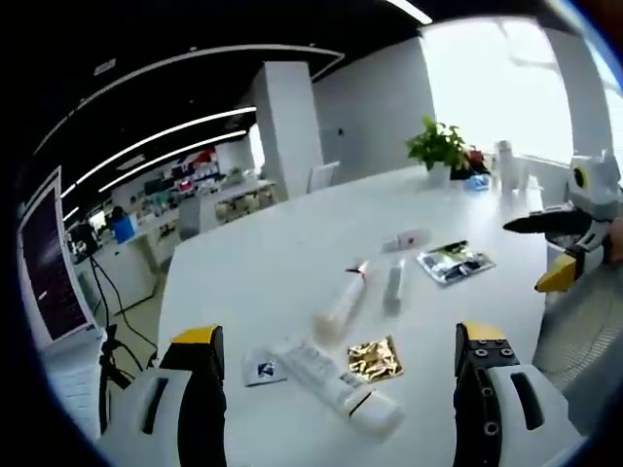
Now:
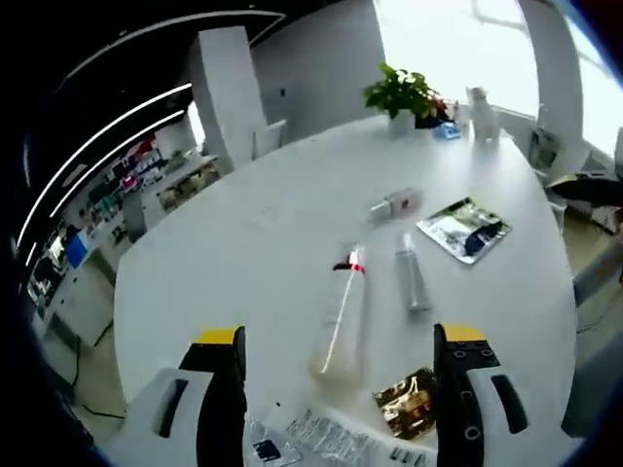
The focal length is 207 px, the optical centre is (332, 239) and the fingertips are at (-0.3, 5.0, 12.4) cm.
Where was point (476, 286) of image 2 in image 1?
[443, 299]
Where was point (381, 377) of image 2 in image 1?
[356, 338]
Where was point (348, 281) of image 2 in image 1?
[353, 281]
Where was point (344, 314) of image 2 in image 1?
[345, 299]
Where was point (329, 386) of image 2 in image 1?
[322, 334]
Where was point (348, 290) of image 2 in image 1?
[349, 284]
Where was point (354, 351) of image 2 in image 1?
[344, 322]
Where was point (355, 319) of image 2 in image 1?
[350, 304]
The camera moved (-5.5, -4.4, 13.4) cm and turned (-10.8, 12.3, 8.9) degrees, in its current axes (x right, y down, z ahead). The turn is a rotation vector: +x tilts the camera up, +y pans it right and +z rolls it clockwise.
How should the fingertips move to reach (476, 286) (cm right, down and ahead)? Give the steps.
In image 1: (443, 299)
Lens distortion: too large to triangulate
Depth ≈ 20.7 cm
Right of the camera ≈ 18.0 cm
Down from the camera ≈ 5.8 cm
From the fingertips = (right, down, depth) - fingertips = (18.0, 5.8, 20.7) - (-0.3, 5.0, 12.4) = (18.3, 0.8, 8.3) cm
Between the fingers? no
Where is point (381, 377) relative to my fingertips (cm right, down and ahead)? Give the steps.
In image 1: (356, 338)
Lens distortion: too large to triangulate
Depth ≈ 15.9 cm
Right of the camera ≈ 4.6 cm
Down from the camera ≈ 12.9 cm
From the fingertips = (right, down, depth) - fingertips = (4.6, 12.9, 15.9) - (-0.3, 5.0, 12.4) = (4.9, 7.9, 3.5) cm
Between the fingers? no
